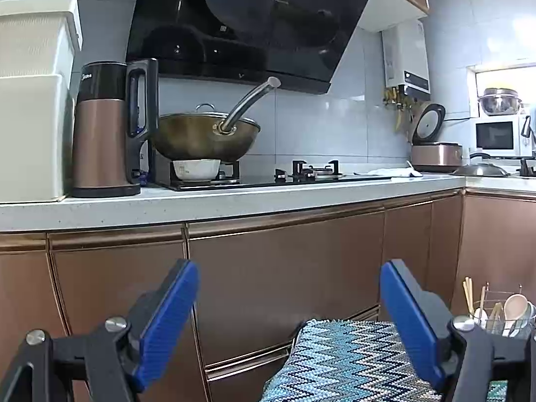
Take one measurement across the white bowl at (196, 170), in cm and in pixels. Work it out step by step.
Actual span ≈ 10.3 cm
Opposite edges: (175, 171), (219, 169)
Span in pixels = √((219 - 175)² + (171 - 169)²) = 44 px
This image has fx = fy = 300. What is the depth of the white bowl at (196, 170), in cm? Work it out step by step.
Distance = focal length × actual span / span in pixels = 300 × 10.3 / 44 = 70.2 cm
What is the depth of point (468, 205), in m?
1.174
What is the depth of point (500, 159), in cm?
145.0
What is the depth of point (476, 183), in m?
1.132
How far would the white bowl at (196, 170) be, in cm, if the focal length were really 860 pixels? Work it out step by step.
Distance = focal length × actual span / span in pixels = 860 × 10.3 / 44 = 201.3 cm
